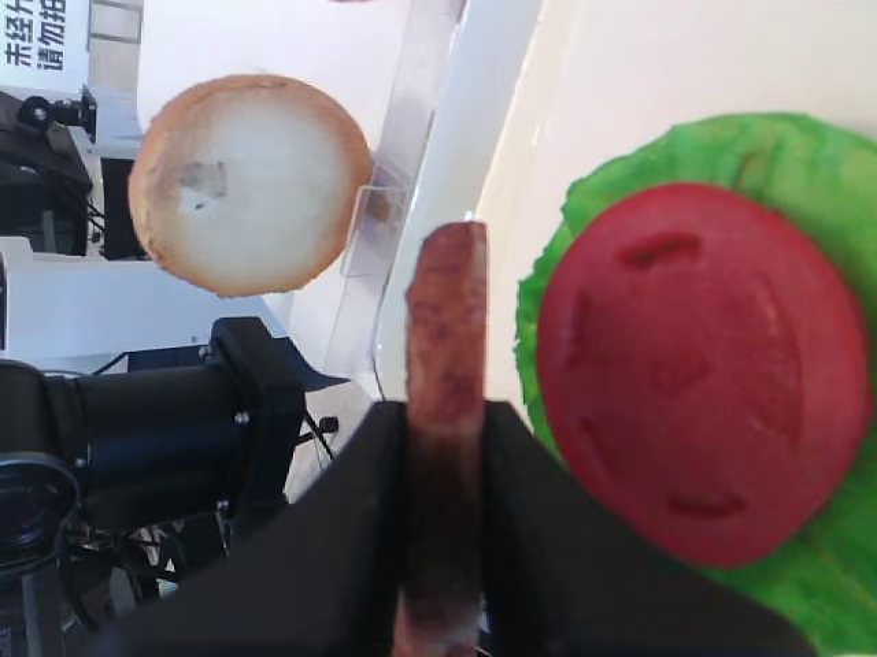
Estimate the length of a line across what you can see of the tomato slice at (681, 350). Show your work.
Physical size ≈ 7.9 cm
Edge pixels: (566, 253), (837, 482)
Size in the image = √((837 − 566)² + (482 − 253)²) = 355 px
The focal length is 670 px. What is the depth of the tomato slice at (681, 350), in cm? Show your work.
Depth = focal length × physical size / size in the image = 670 × 7.9 / 355 = 14.9 cm
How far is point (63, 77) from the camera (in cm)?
276.1
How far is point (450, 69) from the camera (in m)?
0.222
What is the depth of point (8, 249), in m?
0.857
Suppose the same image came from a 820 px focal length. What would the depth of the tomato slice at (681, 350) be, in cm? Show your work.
Depth = focal length × physical size / size in the image = 820 × 7.9 / 355 = 18.2 cm
